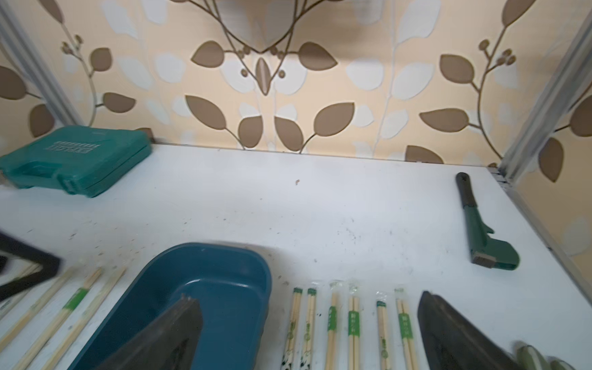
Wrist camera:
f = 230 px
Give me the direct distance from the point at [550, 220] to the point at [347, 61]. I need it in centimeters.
approximately 49.7 cm
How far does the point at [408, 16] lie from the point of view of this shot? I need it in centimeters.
approximately 41.5 cm
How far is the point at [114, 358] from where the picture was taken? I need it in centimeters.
approximately 6.9 cm
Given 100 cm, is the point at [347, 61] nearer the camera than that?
yes
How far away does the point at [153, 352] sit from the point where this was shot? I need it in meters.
approximately 0.074 m
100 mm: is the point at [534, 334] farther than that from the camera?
yes
